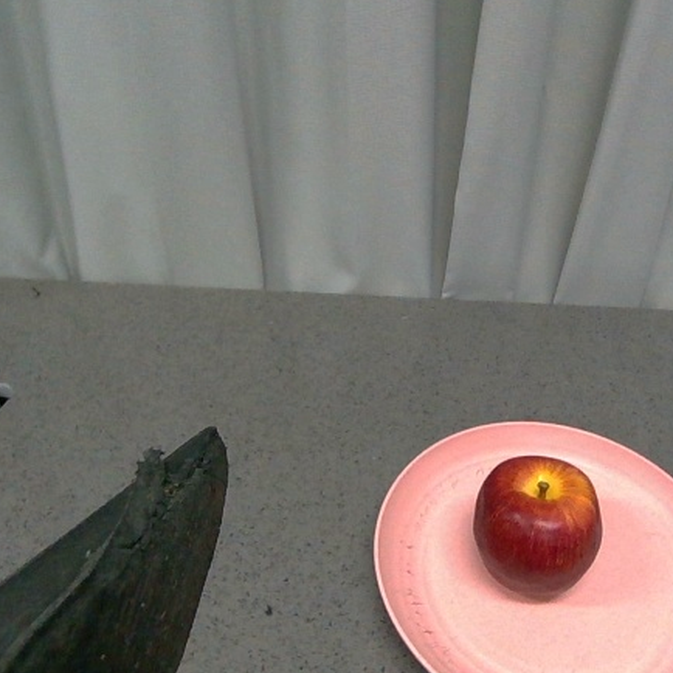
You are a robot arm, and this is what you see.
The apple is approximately 7 centimeters in width.
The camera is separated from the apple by 35 centimeters.
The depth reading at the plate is 38 centimeters.
